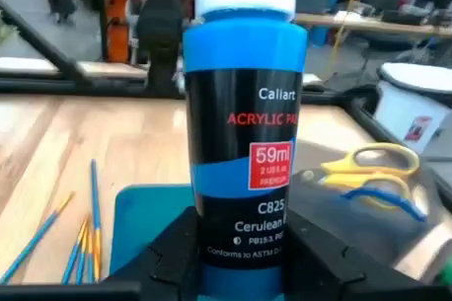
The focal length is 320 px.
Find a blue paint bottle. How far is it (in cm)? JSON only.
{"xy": [244, 134], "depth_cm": 7.5}
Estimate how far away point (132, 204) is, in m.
0.297
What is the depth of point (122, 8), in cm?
225.0
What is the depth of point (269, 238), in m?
0.083
